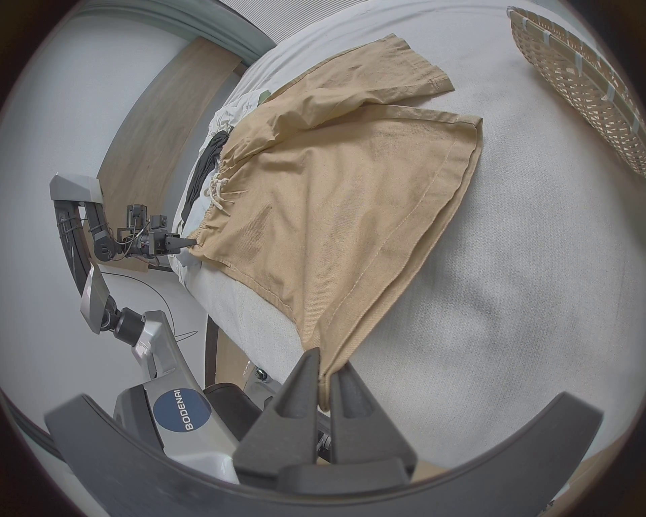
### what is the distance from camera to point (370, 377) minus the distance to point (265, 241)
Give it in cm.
-9.2 centimetres

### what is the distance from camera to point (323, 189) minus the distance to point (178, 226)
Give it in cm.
-42.2 centimetres

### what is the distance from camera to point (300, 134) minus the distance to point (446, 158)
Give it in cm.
10.4 centimetres

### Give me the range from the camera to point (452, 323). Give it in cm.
10.6 centimetres

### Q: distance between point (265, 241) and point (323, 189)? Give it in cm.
10.4 centimetres

